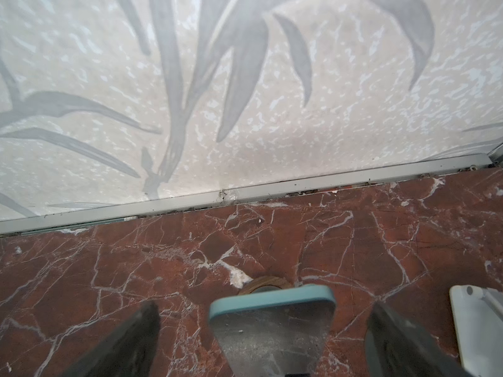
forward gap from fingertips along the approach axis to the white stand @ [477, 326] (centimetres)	8.6
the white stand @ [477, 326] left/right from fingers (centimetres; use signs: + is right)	24.7
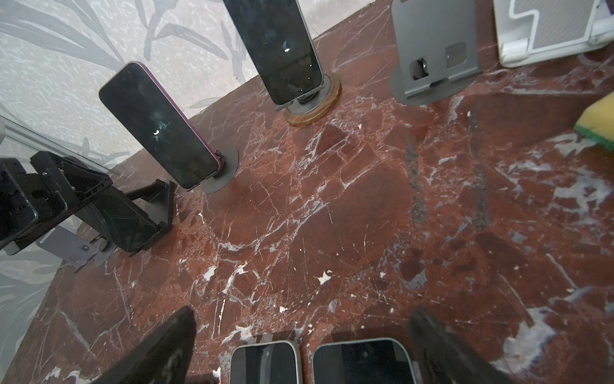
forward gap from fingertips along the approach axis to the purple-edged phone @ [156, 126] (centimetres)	22.2
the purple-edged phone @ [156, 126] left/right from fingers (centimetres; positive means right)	-17.8
